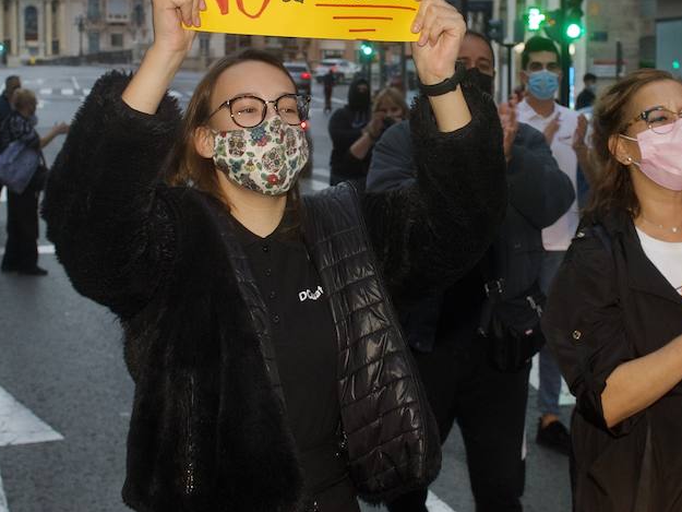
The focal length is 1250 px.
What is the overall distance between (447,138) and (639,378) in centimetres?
68

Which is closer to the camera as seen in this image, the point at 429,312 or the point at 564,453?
the point at 429,312

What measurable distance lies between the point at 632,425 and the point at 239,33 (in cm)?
127

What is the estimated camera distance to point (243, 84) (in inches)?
105

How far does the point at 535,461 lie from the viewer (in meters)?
6.25

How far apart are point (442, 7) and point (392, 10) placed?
17.7 inches

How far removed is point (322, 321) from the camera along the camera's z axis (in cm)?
254

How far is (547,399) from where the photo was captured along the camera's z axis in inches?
259

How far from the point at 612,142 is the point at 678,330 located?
1.91ft

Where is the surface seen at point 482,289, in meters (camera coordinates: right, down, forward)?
(0.47, 0.11, 4.16)

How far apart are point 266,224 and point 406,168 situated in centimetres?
157

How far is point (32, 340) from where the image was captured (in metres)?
9.63

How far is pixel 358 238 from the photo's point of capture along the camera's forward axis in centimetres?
260

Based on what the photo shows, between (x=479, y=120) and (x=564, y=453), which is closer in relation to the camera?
(x=479, y=120)

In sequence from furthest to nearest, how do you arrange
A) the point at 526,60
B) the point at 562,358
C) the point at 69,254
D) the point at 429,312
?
the point at 526,60, the point at 429,312, the point at 562,358, the point at 69,254

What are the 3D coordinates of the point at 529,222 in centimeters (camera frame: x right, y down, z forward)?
(72, -13, 469)

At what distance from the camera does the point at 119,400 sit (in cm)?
770

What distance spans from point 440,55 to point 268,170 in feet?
1.41

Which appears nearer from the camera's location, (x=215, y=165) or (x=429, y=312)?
(x=215, y=165)

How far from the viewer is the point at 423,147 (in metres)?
2.56

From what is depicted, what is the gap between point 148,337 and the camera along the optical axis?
2533 millimetres

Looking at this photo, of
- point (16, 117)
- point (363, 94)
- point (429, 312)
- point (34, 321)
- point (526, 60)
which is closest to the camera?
point (429, 312)

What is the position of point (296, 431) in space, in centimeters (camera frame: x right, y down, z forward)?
(-9, 34, 251)
